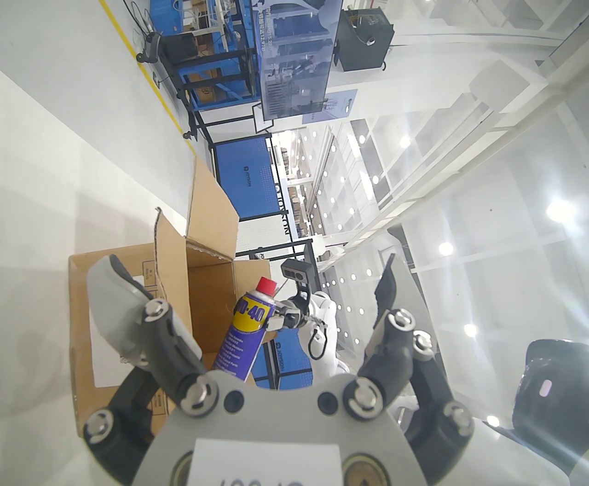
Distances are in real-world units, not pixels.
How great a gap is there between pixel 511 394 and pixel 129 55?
283.71 inches

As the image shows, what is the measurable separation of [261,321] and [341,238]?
583.5 centimetres

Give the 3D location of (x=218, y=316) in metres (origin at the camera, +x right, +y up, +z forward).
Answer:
(-0.157, -0.174, 0.549)

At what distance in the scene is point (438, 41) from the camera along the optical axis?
9.292 ft

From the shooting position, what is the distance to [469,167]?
13.421 ft

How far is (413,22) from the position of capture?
9.068ft

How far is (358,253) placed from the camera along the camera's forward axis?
6205 millimetres

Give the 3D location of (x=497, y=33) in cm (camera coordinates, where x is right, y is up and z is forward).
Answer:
(318.2, 314.1, 275.9)

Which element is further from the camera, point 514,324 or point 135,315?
point 514,324

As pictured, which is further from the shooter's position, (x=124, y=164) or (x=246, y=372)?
(x=124, y=164)

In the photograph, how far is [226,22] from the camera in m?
2.205

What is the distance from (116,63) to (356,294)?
20.408 ft

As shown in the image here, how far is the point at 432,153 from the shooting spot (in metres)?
4.216

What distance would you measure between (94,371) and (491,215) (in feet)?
18.150

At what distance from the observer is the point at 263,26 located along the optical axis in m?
1.849

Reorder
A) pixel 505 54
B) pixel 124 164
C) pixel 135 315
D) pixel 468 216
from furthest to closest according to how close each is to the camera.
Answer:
pixel 468 216
pixel 505 54
pixel 124 164
pixel 135 315

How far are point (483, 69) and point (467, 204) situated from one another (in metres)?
2.269

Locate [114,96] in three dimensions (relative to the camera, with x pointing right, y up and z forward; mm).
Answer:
(-1142, 1027, 1420)

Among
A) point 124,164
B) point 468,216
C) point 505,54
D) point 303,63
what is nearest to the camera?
point 124,164

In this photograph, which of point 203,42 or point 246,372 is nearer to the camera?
point 246,372

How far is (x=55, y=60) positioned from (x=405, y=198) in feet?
17.171

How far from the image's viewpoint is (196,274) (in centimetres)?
56.9

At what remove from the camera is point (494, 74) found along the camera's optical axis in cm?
293.3
